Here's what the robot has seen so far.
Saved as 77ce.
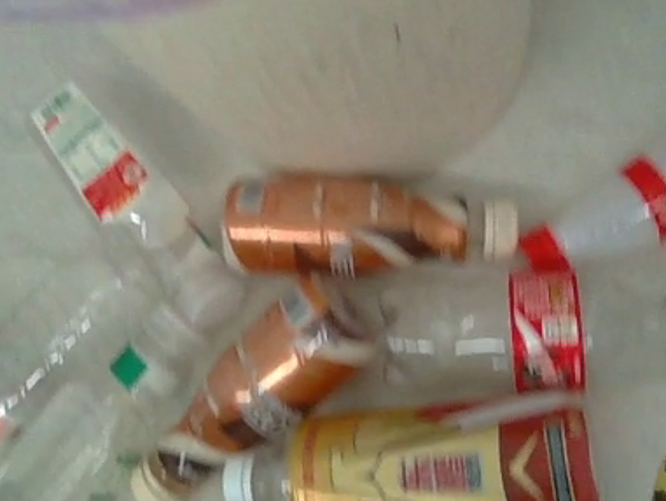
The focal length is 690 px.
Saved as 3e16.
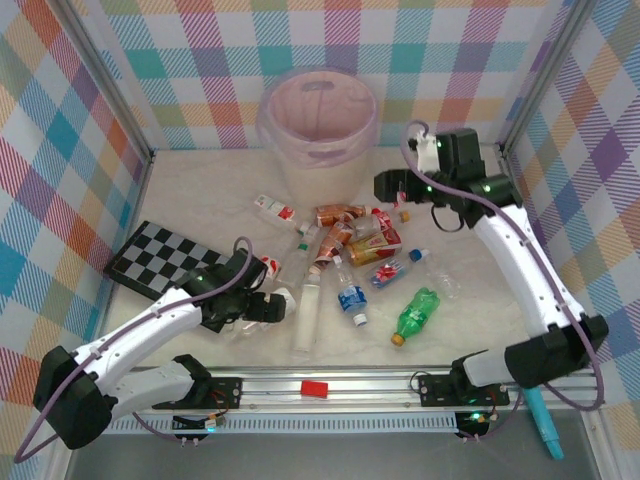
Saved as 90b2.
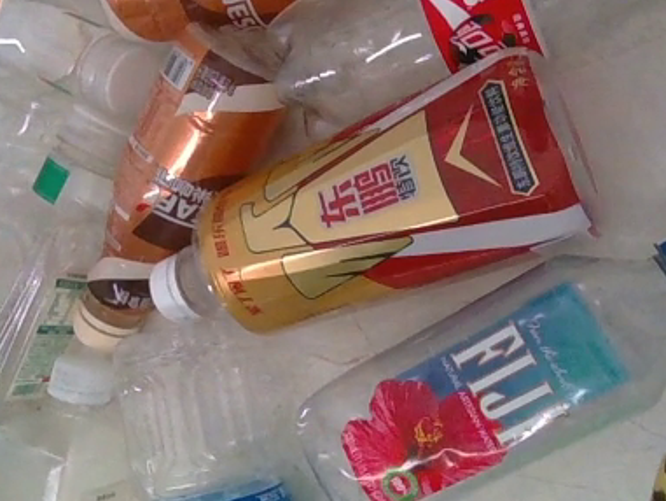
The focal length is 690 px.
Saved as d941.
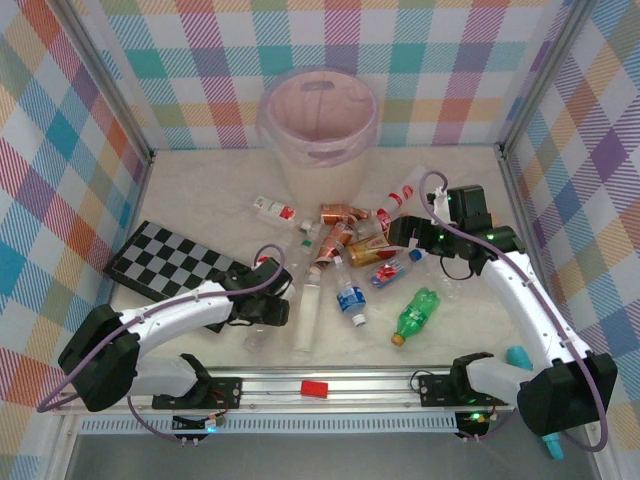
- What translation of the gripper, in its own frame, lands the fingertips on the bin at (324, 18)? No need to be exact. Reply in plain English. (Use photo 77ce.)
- Getting the fingertips onto the bin at (324, 18) requires moving 1 cm to the right, 3 cm up and 21 cm forward.
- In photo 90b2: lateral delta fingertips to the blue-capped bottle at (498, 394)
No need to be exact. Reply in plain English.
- The side-to-side move that centers the gripper on the blue-capped bottle at (498, 394) is 6 cm to the right.
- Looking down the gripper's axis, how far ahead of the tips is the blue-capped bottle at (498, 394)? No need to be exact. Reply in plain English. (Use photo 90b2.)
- The remaining forward travel before the fingers are even with the blue-capped bottle at (498, 394) is 10 cm.
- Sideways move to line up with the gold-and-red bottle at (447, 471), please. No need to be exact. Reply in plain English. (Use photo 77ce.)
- With respect to the gripper tips, the lateral displacement of the gold-and-red bottle at (447, 471) is 6 cm to the right.
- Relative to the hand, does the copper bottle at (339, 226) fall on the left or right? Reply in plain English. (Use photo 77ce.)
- In the photo, the copper bottle at (339, 226) is found to the right of the gripper.
